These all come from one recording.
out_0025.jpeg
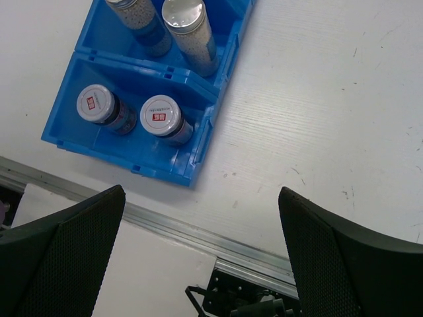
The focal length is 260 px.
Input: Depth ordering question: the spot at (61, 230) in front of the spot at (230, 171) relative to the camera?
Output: Yes.
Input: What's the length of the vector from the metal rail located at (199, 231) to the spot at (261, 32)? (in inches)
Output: 14.9 in.
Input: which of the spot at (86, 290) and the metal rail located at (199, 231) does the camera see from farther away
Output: The metal rail located at (199, 231).
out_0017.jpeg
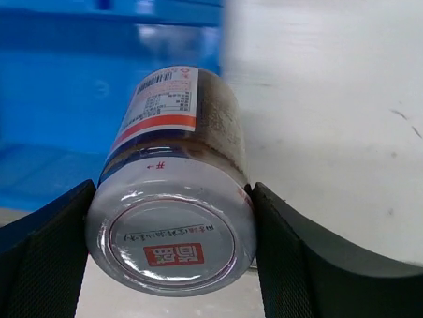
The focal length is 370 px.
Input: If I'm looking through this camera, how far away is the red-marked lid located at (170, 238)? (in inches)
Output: 4.9 in.
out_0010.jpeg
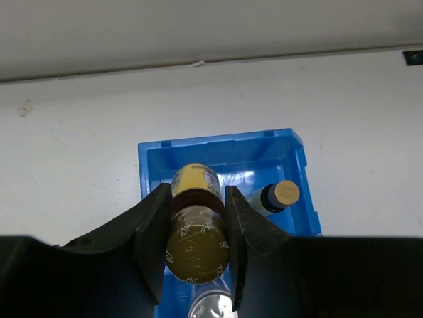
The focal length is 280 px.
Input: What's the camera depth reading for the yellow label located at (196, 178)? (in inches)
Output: 5.9 in.
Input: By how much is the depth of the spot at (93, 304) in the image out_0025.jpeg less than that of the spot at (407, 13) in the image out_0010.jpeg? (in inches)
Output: 14.6 in.
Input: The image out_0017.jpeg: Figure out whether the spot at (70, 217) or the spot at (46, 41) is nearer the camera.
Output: The spot at (70, 217).
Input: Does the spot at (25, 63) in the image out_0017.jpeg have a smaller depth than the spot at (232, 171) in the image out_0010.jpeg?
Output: Yes.
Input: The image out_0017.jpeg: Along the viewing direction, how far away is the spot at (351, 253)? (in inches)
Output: 3.2 in.
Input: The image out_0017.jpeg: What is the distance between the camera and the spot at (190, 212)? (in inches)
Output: 4.6 in.
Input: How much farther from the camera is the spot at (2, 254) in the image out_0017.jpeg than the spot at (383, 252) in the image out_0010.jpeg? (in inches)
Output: 1.6 in.
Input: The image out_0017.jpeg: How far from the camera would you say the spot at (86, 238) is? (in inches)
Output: 5.0 in.
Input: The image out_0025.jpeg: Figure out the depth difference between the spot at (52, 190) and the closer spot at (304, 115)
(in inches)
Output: 2.8 in.
